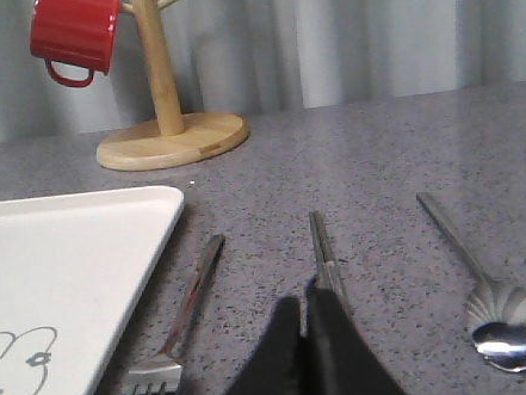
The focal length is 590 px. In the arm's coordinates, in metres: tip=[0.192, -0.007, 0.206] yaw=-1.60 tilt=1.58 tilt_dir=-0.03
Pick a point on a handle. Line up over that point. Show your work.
Handle: pixel (174, 345)
Where the gripper would land: below the image
Offset right in the image ≈ -0.072 m
Offset up in the image ≈ 0.129 m
Image right, in the arm's axes = (cos(yaw), sin(yaw)) = (cos(-1.60), sin(-1.60)) = (-0.029, -1.000)
Image up, in the arm's axes = (-sin(yaw), cos(yaw)) = (1.000, -0.029)
Move = offset right × image right + offset up × image up = -0.072 × (-0.029, -1.000) + 0.129 × (1.000, -0.029) = (0.131, 0.068) m
Goal = tip + move = (0.192, -0.007) + (0.131, 0.068) = (0.323, 0.061) m
Length of the move = √(0.131² + 0.068²) = 0.148 m
Lined up before the move (within 0.02 m)? 0.148 ≥ 0.02, so no
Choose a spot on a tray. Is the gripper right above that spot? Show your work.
Tray: pixel (31, 284)
Where the gripper would land: below the image
Offset right in the image ≈ -0.176 m
Offset up in the image ≈ 0.211 m
Image right, in the arm's axes = (cos(yaw), sin(yaw)) = (cos(-1.60), sin(-1.60)) = (-0.029, -1.000)
Image up, in the arm's axes = (-sin(yaw), cos(yaw)) = (1.000, -0.029)
Move = offset right × image right + offset up × image up = -0.176 × (-0.029, -1.000) + 0.211 × (1.000, -0.029) = (0.216, 0.170) m
Goal = tip + move = (0.192, -0.007) + (0.216, 0.170) = (0.408, 0.163) m
Length of the move = √(0.216² + 0.170²) = 0.275 m
Lined up (within 0.02 m)? 0.275 ≥ 0.02, so no
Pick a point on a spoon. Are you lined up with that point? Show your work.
Spoon: pixel (511, 327)
Where the gripper would land: below the image
Offset right in the image ≈ 0.078 m
Offset up in the image ≈ 0.118 m
Image right, in the arm's axes = (cos(yaw), sin(yaw)) = (cos(-1.60), sin(-1.60)) = (-0.029, -1.000)
Image up, in the arm's axes = (-sin(yaw), cos(yaw)) = (1.000, -0.029)
Move = offset right × image right + offset up × image up = 0.078 × (-0.029, -1.000) + 0.118 × (1.000, -0.029) = (0.116, -0.081) m
Goal = tip + move = (0.192, -0.007) + (0.116, -0.081) = (0.308, -0.088) m
Length of the move = √(0.116² + (-0.081)²) = 0.141 m
Lined up (within 0.02 m)? 0.141 ≥ 0.02, so no
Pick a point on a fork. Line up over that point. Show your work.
Fork: pixel (150, 383)
Where the gripper would land: below the image
Offset right in the image ≈ -0.075 m
Offset up in the image ≈ 0.099 m
Image right, in the arm's axes = (cos(yaw), sin(yaw)) = (cos(-1.60), sin(-1.60)) = (-0.029, -1.000)
Image up, in the arm's axes = (-sin(yaw), cos(yaw)) = (1.000, -0.029)
Move = offset right × image right + offset up × image up = -0.075 × (-0.029, -1.000) + 0.099 × (1.000, -0.029) = (0.101, 0.072) m
Goal = tip + move = (0.192, -0.007) + (0.101, 0.072) = (0.293, 0.065) m
Length of the move = √(0.101² + 0.072²) = 0.124 m
Lined up before the move (within 0.02 m)? 0.124 ≥ 0.02, so no
